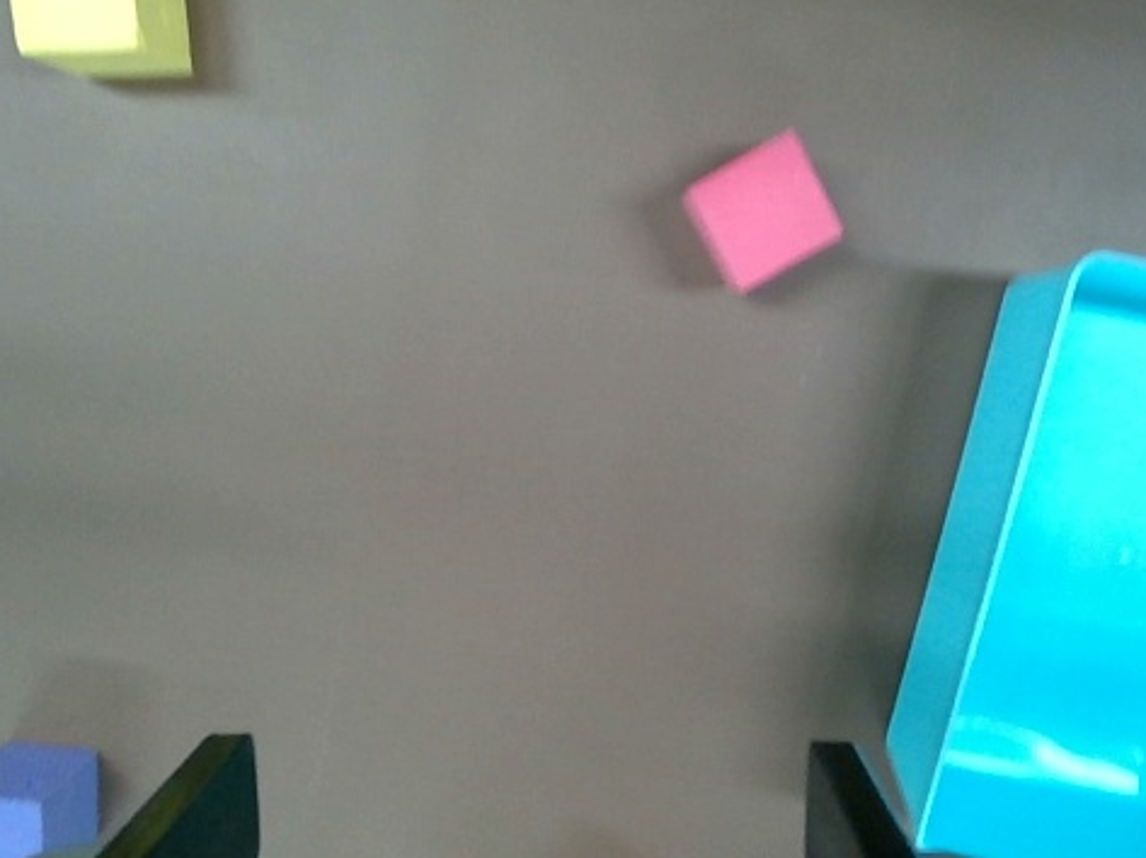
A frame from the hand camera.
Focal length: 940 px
Q: Suppose a camera move to centre the blue block at pixel (x=27, y=803) is too large. Which side of centre will the blue block at pixel (x=27, y=803) end up on, right or left?
A: Right
Q: If the pink-red cube at pixel (x=766, y=216) were packed so it is in the same image column as the blue block at pixel (x=27, y=803), would that mean pushing it right?
A: No
